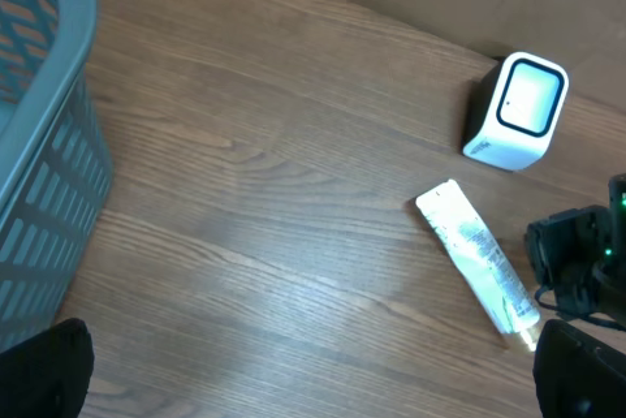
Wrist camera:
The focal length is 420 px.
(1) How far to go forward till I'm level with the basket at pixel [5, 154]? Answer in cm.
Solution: About 11.3 centimeters
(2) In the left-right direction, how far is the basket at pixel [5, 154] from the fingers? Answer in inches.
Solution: Left 5.5 inches
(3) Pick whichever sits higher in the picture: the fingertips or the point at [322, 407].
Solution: The fingertips
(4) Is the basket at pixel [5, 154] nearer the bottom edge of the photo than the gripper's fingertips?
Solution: No
